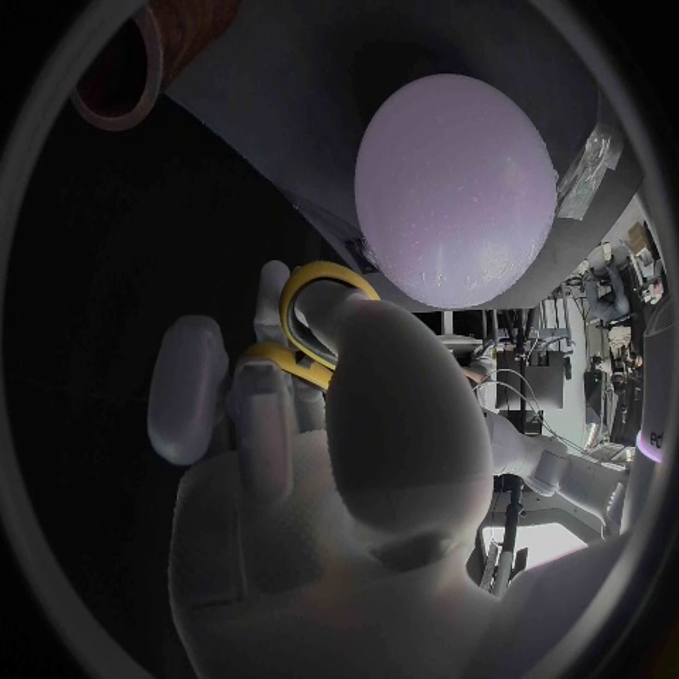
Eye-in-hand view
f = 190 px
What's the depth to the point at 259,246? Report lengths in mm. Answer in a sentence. The scene depth at the point at 259,246 is 510 millimeters.
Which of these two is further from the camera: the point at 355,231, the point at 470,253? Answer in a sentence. Comparing the point at 355,231 with the point at 470,253, the object at greater depth is the point at 355,231.
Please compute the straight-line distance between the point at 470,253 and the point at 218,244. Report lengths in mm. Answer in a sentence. The point at 470,253 and the point at 218,244 are 546 millimeters apart.
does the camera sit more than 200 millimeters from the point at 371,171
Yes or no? No
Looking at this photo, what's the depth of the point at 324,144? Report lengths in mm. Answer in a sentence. The depth of the point at 324,144 is 178 millimeters.
